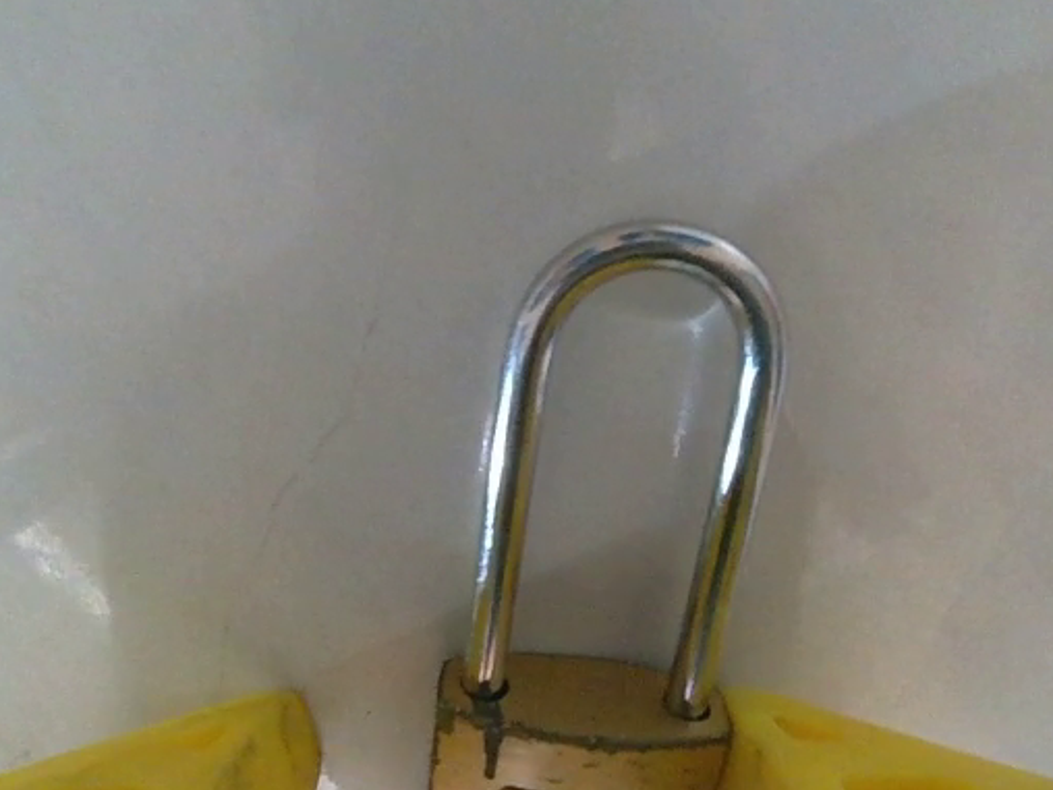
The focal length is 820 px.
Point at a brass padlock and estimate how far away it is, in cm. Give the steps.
Pixel: (577, 766)
Endpoints: (479, 552), (731, 588)
Size in pixels = sqrt((731 - 479)**2 + (588 - 552)**2) = 255 px
Real size ~ 2.5 cm
Distance = focal length * real size / size in pixels = 820 * 2.5 / 255 = 8.0 cm
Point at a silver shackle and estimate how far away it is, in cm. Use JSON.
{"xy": [629, 247], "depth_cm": 6.9}
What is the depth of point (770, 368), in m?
0.074
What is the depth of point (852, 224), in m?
0.070
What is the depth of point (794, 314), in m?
0.073
